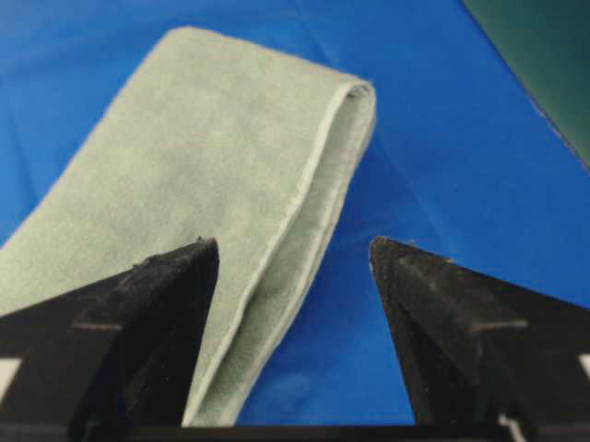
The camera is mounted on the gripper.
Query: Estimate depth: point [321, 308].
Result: About 432 millimetres.
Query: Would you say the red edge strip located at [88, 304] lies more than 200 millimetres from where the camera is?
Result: Not in the image.
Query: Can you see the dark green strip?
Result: Yep.
